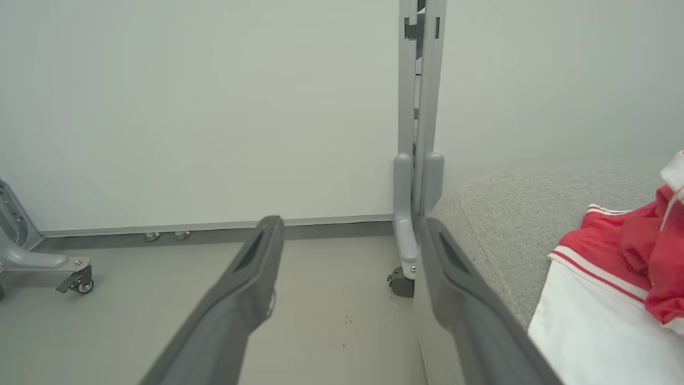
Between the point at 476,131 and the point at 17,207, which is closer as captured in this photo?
the point at 476,131

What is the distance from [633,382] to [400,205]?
60.6 cm

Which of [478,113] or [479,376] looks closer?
[479,376]

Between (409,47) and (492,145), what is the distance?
27.4cm

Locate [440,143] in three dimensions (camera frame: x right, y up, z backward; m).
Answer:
(0.210, 0.103, -0.734)

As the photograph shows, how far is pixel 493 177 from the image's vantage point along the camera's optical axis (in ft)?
1.426

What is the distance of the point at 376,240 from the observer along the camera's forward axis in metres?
0.861

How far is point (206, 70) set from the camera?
667 millimetres

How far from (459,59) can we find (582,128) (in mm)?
309

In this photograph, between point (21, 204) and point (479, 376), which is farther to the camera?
point (21, 204)

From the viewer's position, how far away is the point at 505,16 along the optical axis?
611 millimetres

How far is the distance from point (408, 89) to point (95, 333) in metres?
0.809

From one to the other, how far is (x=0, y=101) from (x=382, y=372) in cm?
94.8

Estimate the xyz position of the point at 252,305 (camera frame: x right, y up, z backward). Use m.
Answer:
(-0.022, -0.028, -0.083)

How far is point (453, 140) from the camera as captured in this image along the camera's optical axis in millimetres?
730

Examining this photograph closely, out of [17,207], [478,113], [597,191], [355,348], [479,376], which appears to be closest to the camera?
[479,376]

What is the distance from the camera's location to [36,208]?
837mm

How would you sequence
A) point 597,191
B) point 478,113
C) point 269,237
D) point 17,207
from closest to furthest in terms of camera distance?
point 269,237, point 597,191, point 478,113, point 17,207

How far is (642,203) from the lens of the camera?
1.060 feet

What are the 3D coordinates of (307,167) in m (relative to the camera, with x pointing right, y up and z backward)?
(-0.077, 0.056, -0.770)

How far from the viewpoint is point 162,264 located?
85.3cm

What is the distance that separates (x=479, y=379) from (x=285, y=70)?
674mm

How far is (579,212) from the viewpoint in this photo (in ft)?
1.080
